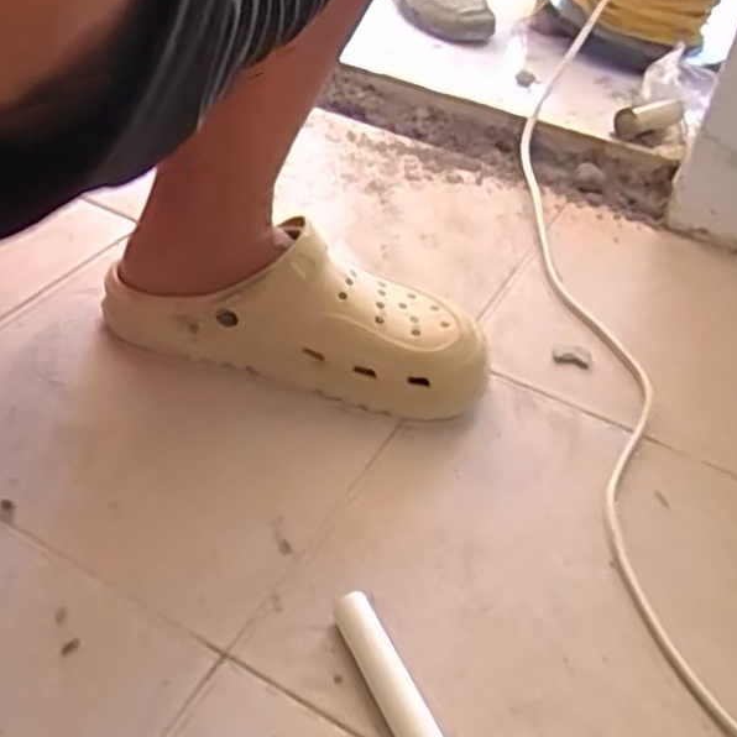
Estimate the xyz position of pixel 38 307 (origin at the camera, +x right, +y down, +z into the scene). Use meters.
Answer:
(-0.251, -0.047, 0.673)

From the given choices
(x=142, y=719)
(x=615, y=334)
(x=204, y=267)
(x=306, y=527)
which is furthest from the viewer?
(x=615, y=334)

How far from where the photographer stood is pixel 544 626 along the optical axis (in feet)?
1.699

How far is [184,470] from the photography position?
57.0cm

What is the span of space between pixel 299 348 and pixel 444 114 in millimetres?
469

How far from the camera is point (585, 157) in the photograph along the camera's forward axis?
91.1 centimetres

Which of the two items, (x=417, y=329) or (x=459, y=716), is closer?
(x=459, y=716)

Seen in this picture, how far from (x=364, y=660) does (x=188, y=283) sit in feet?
0.928

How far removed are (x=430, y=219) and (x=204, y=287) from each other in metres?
0.284

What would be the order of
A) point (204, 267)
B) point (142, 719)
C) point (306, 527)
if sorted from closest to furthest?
point (142, 719) < point (306, 527) < point (204, 267)

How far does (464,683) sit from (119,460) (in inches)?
9.75

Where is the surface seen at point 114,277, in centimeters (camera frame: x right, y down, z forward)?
(-18.6, -6.7, 64.8)

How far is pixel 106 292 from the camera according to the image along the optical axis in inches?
26.22

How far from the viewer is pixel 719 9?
40.54 inches

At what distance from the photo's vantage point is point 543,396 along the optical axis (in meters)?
0.667

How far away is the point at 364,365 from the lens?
2.004 feet

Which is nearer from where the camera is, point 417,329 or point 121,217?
point 417,329

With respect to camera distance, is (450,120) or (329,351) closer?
(329,351)

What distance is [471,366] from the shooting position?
0.609 metres

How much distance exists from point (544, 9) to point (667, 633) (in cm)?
81.8

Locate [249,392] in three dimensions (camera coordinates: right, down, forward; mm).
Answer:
(-84, 16, 627)

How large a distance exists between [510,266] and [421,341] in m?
0.215

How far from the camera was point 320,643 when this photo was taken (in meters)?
0.491
